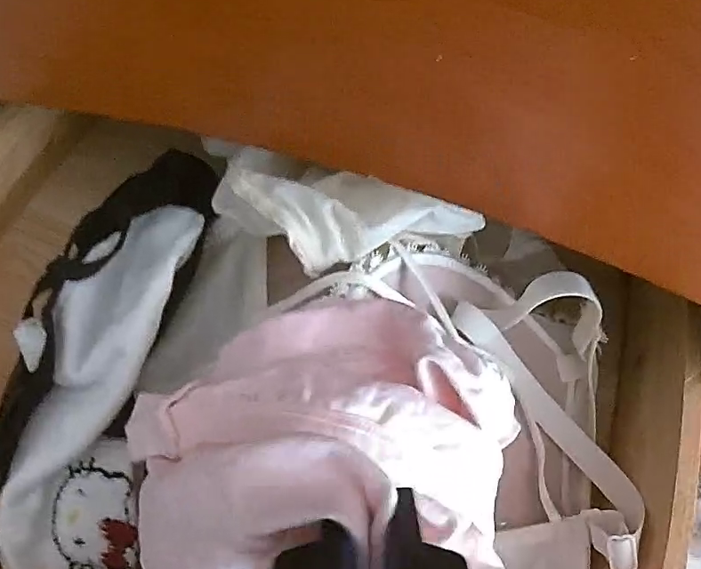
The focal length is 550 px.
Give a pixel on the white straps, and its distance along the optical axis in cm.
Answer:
(551, 418), 21.2 cm

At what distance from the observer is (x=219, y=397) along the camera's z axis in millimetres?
133

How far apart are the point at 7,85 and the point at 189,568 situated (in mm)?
196

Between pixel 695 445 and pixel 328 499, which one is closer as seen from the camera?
pixel 328 499

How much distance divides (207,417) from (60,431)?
0.085m

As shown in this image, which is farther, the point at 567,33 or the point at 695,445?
the point at 695,445

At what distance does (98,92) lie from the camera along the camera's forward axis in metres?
0.173

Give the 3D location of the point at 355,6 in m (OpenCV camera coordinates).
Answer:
(0.001, -0.068, 0.122)

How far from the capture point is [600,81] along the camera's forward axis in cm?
11.3

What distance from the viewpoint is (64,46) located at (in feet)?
0.520

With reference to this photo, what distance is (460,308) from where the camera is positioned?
8.42 inches

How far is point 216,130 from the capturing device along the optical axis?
6.77 inches

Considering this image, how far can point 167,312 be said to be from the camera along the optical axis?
0.698 ft

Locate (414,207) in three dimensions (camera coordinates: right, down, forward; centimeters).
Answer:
(2.1, -2.6, 17.9)

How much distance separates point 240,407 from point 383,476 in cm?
4.0

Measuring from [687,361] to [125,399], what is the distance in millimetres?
211

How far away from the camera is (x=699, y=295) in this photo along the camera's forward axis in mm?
149

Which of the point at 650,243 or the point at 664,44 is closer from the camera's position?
the point at 664,44

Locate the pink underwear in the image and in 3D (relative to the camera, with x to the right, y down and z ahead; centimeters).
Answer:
(318, 435), at (-0.7, 3.3, 11.9)
